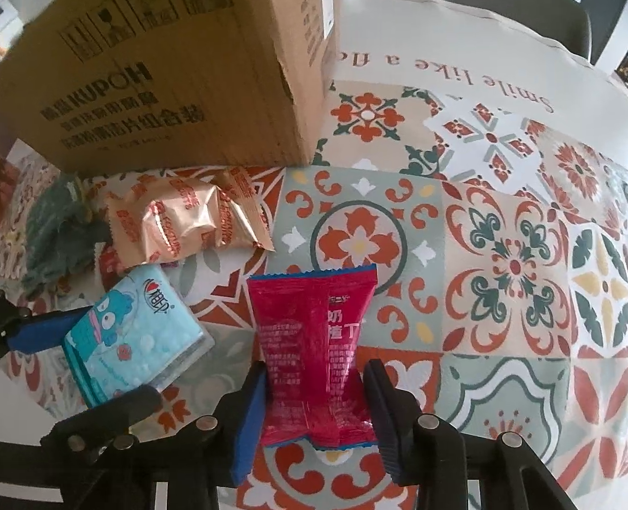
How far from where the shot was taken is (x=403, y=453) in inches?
2.37

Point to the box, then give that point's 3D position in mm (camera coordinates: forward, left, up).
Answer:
(180, 64), at (92, 55, 82)

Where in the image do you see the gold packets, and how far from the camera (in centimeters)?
(190, 219), 12.6 centimeters

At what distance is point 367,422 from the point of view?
0.319 ft

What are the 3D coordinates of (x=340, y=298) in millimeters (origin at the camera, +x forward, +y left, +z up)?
(109, -10, -16)

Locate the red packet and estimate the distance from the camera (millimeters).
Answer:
(311, 345), 101 millimeters

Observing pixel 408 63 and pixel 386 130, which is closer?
pixel 386 130

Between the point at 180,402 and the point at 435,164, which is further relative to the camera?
the point at 435,164

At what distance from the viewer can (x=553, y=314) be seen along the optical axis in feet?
0.407

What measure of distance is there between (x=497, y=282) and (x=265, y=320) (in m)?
0.123

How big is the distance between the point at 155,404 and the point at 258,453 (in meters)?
0.057

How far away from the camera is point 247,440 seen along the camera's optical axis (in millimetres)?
72

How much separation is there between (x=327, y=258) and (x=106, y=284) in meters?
0.140

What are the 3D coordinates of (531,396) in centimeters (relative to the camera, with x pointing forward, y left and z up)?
(11.0, -12.0, -7.2)

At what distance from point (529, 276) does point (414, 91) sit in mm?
157

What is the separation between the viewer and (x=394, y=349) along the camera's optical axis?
12.9 centimetres

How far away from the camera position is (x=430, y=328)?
131 millimetres

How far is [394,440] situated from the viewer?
65 millimetres

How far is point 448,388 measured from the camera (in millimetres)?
119

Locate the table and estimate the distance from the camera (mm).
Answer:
(522, 261), 137 mm

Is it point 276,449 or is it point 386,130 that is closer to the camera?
point 276,449
